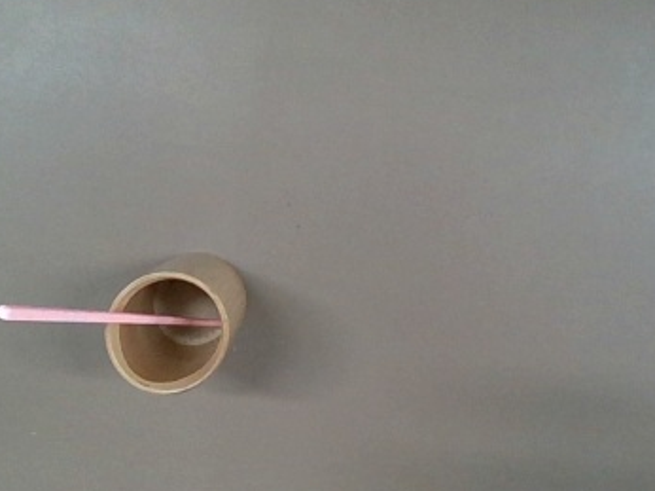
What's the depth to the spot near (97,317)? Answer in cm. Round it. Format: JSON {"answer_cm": 45}
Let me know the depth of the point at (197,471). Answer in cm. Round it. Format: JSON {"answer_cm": 61}
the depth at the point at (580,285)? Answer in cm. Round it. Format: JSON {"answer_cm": 60}
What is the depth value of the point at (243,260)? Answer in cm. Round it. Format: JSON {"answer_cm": 60}
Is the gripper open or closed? Can't tell, no gripper is visible
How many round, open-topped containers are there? One
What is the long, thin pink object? A pink stick or straw
